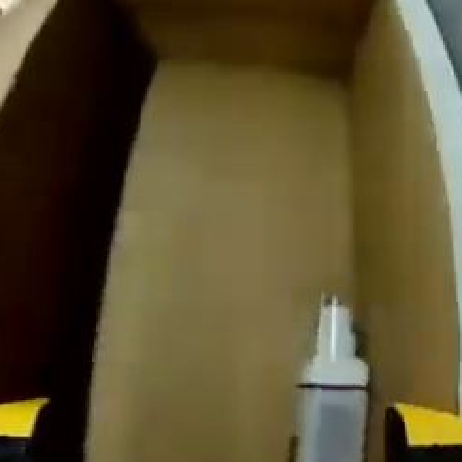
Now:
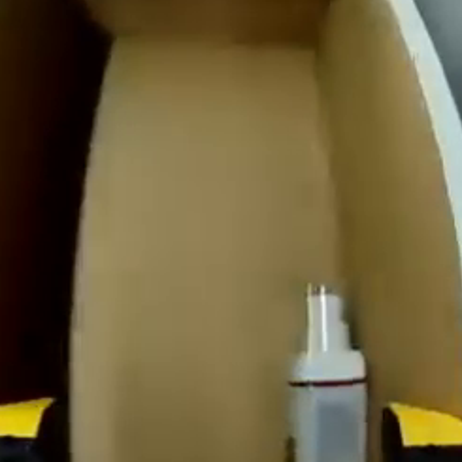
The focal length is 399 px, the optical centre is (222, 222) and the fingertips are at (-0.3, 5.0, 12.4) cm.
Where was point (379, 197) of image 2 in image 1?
[392, 217]
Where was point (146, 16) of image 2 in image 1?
[190, 35]
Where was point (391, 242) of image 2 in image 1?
[399, 258]
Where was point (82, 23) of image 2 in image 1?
[130, 38]
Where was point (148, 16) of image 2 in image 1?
[191, 36]
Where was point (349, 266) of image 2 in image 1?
[360, 281]
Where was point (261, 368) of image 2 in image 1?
[271, 371]
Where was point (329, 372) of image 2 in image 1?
[334, 377]
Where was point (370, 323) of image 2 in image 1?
[375, 334]
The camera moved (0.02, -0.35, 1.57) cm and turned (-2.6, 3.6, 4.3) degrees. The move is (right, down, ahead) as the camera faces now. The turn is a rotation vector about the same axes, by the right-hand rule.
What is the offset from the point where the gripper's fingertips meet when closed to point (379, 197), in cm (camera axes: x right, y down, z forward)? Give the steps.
In image 1: (392, 217)
Lens distortion: too large to triangulate
Depth by eye ≈ 14.5 cm
Right of the camera ≈ 6.0 cm
Down from the camera ≈ -1.0 cm
Offset = (right, down, depth) − fingertips = (6.0, -1.0, 14.5) − (-0.3, 5.0, 12.4) = (6.3, -6.0, 2.1) cm
Between the fingers? no
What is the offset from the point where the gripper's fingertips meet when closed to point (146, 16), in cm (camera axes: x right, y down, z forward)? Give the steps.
In image 1: (190, 35)
Lens distortion: too large to triangulate
Depth by eye ≈ 20.0 cm
Right of the camera ≈ -4.3 cm
Down from the camera ≈ -11.6 cm
Offset = (right, down, depth) − fingertips = (-4.3, -11.6, 20.0) − (-0.3, 5.0, 12.4) = (-4.0, -16.6, 7.6) cm
Between the fingers? no
